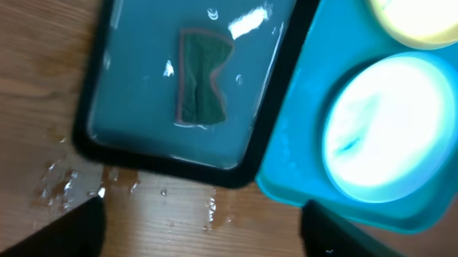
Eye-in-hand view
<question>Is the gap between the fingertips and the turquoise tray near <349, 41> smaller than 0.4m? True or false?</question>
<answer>True.</answer>
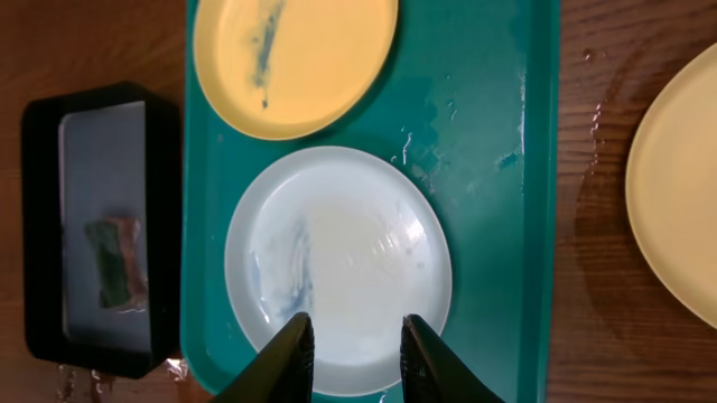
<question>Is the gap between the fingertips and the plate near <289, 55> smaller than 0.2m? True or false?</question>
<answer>False.</answer>
